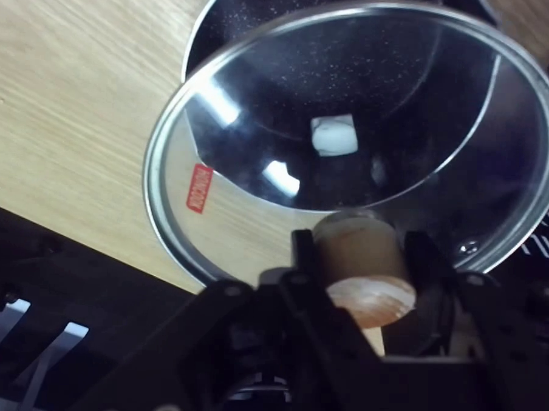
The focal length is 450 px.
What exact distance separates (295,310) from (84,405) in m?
0.048

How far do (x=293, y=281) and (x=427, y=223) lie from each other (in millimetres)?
115

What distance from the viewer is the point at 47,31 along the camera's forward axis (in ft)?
0.948

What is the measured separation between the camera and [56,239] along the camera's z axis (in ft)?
4.554

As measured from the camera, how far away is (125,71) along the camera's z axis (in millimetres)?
308

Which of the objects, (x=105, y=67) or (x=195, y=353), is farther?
(x=105, y=67)

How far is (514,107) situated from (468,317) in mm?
98

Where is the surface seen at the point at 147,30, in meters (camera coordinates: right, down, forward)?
(-0.081, -0.113, 0.288)

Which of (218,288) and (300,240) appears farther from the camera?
(300,240)

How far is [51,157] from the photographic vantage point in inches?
14.16

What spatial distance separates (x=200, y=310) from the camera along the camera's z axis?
11.0 cm

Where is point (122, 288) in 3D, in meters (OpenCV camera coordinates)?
(-0.528, 0.292, 1.566)

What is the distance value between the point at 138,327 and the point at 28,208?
4.726ft

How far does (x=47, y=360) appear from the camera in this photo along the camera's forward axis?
170.1cm

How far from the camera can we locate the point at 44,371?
1608mm

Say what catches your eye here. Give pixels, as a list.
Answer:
- lid (197, 188)

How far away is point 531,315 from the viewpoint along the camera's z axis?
119 mm

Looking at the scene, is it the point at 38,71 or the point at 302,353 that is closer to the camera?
the point at 302,353
